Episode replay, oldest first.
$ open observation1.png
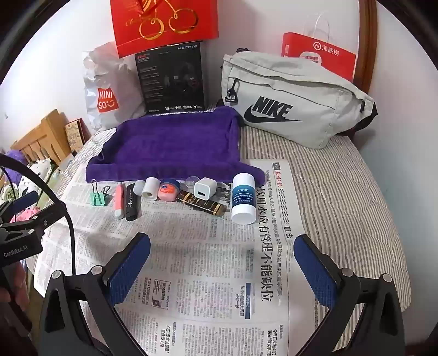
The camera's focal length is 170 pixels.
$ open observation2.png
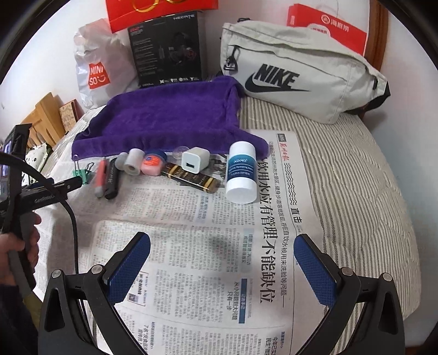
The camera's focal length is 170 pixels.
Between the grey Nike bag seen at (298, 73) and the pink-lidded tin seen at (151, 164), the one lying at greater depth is the grey Nike bag.
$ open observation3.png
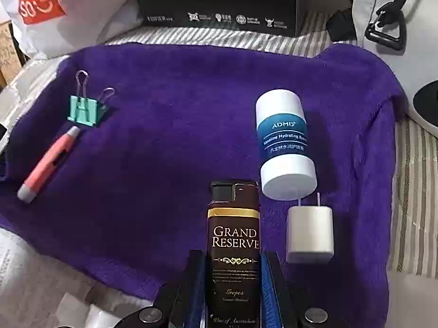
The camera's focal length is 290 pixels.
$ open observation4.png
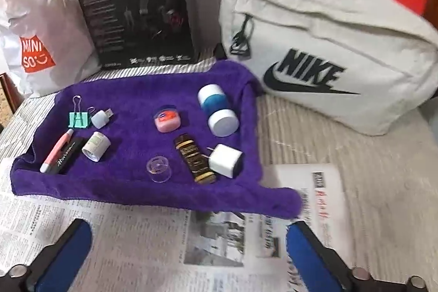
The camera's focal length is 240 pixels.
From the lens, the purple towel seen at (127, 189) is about 9.7 inches away.
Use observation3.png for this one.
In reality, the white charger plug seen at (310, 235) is 1.1 inches wide.
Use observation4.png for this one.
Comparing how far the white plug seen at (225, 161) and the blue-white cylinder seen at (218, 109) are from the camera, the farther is the blue-white cylinder.
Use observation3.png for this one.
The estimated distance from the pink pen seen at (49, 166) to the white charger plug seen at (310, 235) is 9.1 inches.
